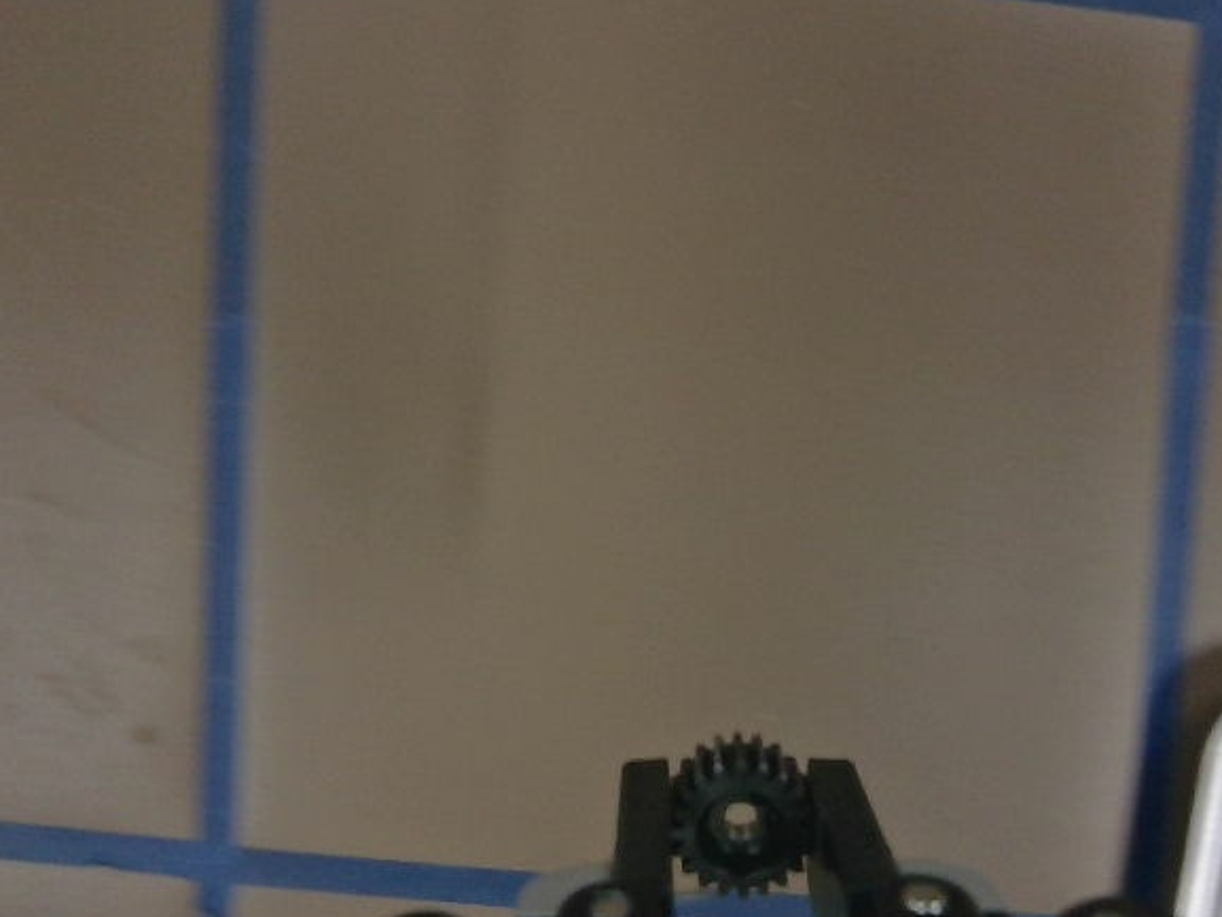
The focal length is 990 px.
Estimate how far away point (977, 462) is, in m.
0.24
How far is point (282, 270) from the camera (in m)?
0.24
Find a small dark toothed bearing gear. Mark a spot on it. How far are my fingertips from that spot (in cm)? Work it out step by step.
Where the fingertips would meet: at (737, 822), depth ≈ 16.0 cm
Small dark toothed bearing gear: at (738, 795), depth ≈ 14.3 cm
Forward = object depth - fingertip depth = 14.3 - 16.0 = -1.7 cm
Right of the fingertips ≈ -0.1 cm
Down from the fingertips ≈ -1.0 cm
Distance = √(forward² + right² + down²) = √((-1.7)² + (-0.1)² + (-1.0)²) = 2.0 cm
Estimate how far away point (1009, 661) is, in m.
0.25
